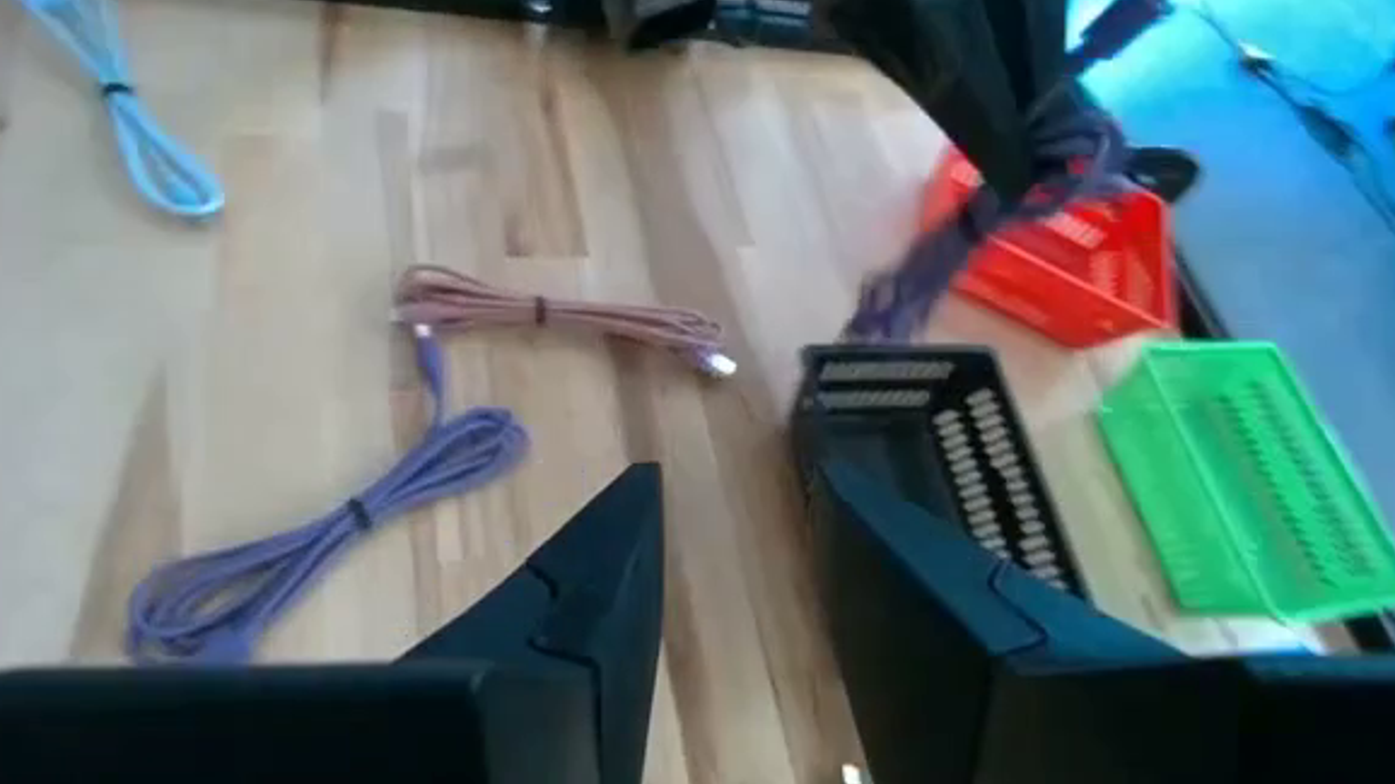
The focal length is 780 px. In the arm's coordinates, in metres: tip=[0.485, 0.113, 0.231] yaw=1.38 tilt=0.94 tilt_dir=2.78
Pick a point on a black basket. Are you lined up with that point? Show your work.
Black basket: at (903, 408)
Where the gripper would land if lowered straight down: (558, 721)
Gap right in the image ≈ 0.174 m
Gap up in the image ≈ 0.163 m
Image right, in the arm's axes = (cos(yaw), sin(yaw)) = (cos(1.38), sin(1.38)) = (0.190, 0.982)
Image up, in the arm's axes = (-sin(yaw), cos(yaw)) = (-0.982, 0.190)
Move = gap right × image right + gap up × image up = 0.174 × (0.190, 0.982) + 0.163 × (-0.982, 0.190) = (-0.127, 0.202) m
Goal = tip + move = (0.485, 0.113) + (-0.127, 0.202) = (0.358, 0.315) m
Distance to move = √((-0.127)² + 0.202²) = 0.239 m
Lined up (within 0.02 m)? 0.239 ≥ 0.02, so no
